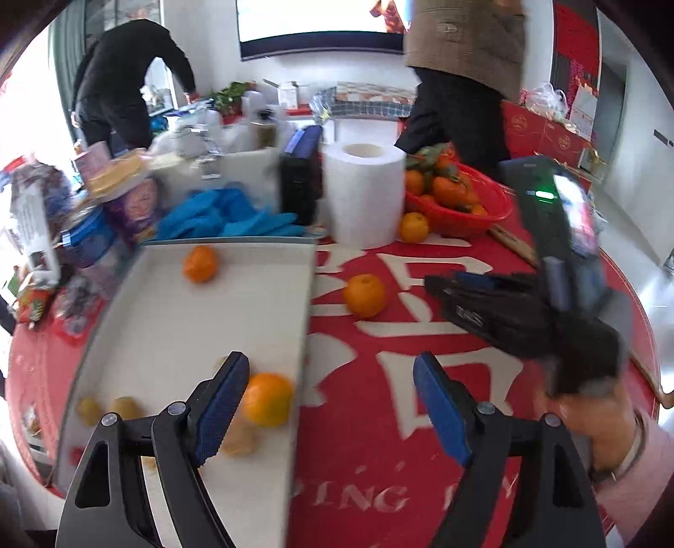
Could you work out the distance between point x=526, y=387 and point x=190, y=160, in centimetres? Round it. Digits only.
41
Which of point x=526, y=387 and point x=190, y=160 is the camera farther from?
point x=190, y=160
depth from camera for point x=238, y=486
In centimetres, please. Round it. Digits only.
13
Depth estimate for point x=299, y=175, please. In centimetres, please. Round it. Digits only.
25
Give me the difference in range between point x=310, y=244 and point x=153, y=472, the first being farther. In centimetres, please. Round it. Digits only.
11
